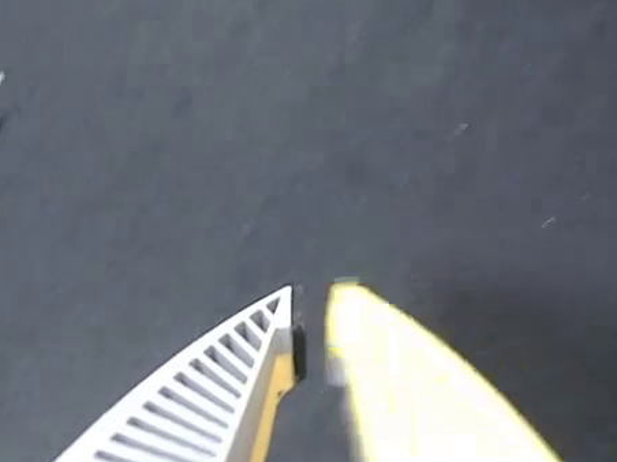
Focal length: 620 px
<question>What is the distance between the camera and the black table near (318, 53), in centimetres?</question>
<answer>18.3 centimetres</answer>
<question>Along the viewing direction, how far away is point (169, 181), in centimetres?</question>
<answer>18.7 centimetres</answer>
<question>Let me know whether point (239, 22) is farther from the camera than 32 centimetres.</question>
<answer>No</answer>
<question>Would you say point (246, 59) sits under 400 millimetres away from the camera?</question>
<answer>Yes</answer>
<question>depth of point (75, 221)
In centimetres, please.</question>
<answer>19.3 centimetres</answer>
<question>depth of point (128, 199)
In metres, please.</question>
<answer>0.190 metres</answer>
